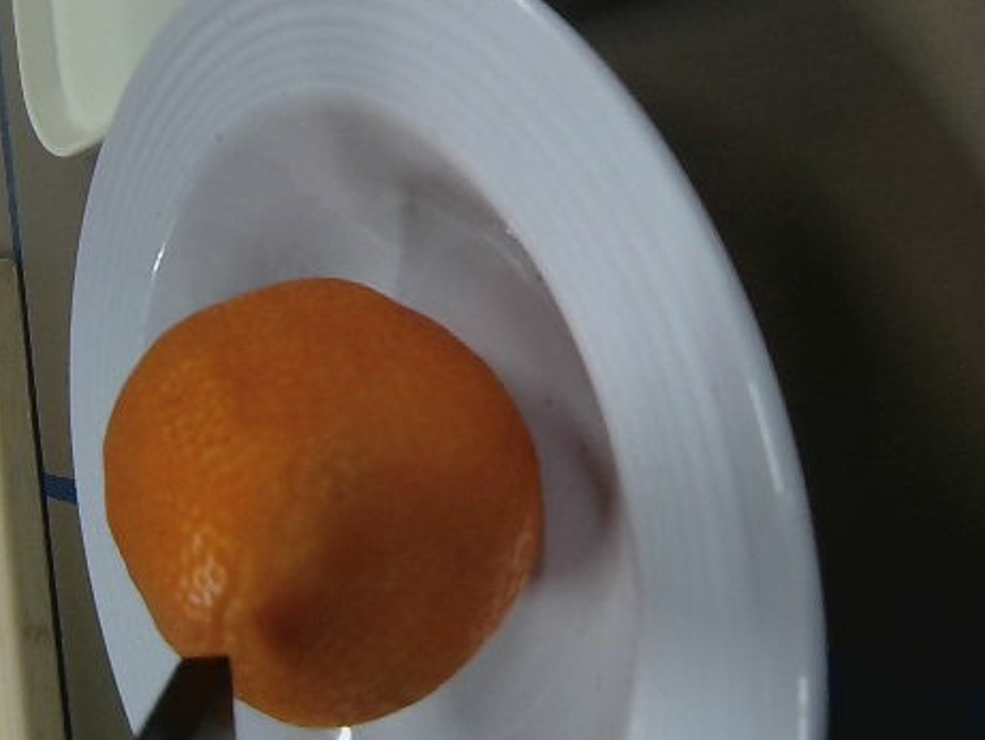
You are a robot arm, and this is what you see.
[request] Which way, left or right, should the orange at x=327, y=501 be pushed, as seen from the camera, to bring it to the middle of the picture?
[reply] right
[request] Which way does the orange at x=327, y=501 travel if it's shoved outward, away from the photo's middle, left or right?
[reply] left
